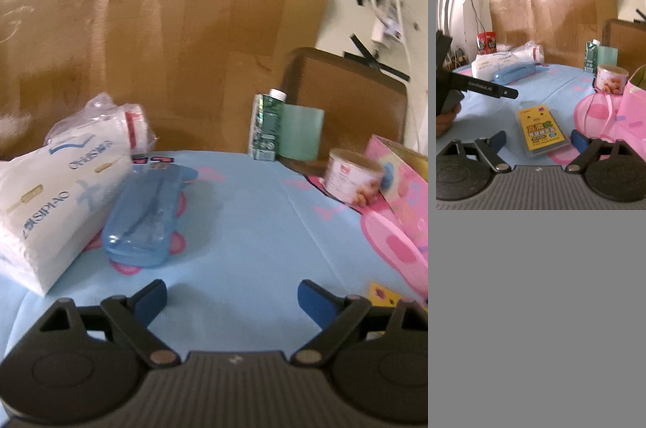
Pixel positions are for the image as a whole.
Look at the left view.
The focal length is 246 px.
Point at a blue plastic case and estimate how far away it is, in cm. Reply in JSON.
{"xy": [143, 224], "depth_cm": 17.6}
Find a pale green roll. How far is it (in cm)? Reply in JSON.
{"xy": [301, 131], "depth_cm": 40.9}
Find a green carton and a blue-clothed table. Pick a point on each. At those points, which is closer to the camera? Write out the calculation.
Green carton: pixel (265, 125), depth ≈ 40.4 cm
Blue-clothed table: pixel (246, 230), depth ≈ 22.7 cm
Depths: 22.7 < 40.4
Answer: blue-clothed table
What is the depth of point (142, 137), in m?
0.337
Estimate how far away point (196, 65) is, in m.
0.381
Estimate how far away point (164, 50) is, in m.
0.350
